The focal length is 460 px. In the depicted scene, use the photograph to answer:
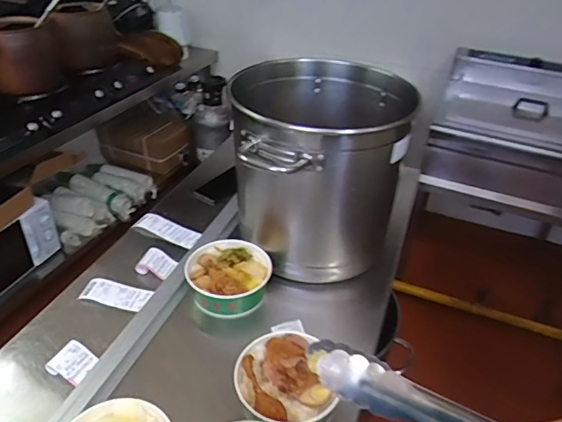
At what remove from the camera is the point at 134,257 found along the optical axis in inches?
38.30

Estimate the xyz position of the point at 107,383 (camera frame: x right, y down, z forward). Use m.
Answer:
(-0.273, 0.270, 0.722)

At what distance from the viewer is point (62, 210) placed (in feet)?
6.41

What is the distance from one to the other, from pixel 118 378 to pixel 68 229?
1362 millimetres

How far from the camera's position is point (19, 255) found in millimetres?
1711

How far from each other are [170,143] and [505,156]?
162.9 centimetres

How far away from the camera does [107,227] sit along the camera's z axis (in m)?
2.03

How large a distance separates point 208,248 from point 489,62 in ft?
4.65

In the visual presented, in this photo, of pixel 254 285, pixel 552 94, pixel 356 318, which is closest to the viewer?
pixel 254 285

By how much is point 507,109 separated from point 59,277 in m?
1.97

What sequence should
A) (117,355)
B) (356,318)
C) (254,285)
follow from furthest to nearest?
(356,318), (254,285), (117,355)

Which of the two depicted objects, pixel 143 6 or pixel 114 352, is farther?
pixel 143 6

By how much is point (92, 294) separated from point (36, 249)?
1068 millimetres

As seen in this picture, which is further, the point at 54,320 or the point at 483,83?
the point at 483,83

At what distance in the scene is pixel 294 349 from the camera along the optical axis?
0.73 metres

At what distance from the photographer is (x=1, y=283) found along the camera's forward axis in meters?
1.66

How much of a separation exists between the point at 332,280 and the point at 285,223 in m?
0.16

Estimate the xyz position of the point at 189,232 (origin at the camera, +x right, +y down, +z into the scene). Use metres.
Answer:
(-0.207, 0.050, 1.045)

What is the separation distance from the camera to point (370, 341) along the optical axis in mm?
970

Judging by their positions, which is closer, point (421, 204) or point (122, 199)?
point (122, 199)

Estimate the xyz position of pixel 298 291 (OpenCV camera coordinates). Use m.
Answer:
(0.037, 0.168, 0.960)

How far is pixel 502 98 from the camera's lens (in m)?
1.87

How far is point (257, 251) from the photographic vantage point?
0.93 meters
